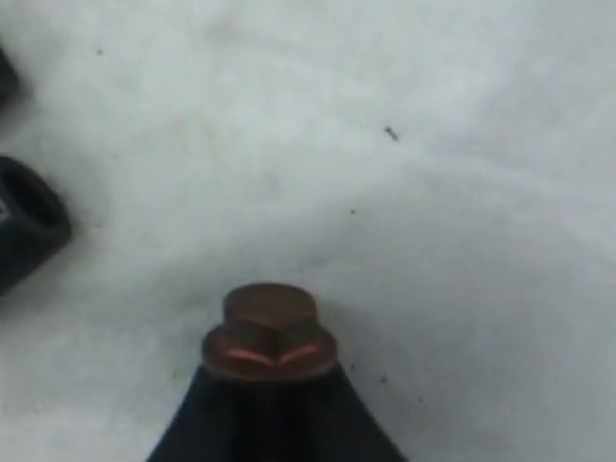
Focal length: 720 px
**Give me the depth of pixel column 34, row 320. Give it in millimeters.**
about 121 millimeters

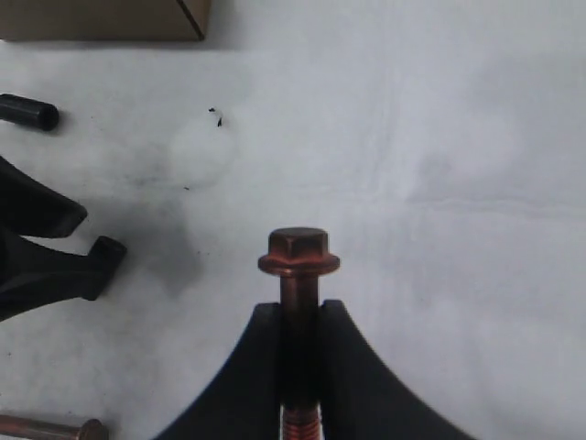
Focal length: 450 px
**Give me the depth of pixel column 414, row 327. Give it in millimeters.**
about 235 millimeters

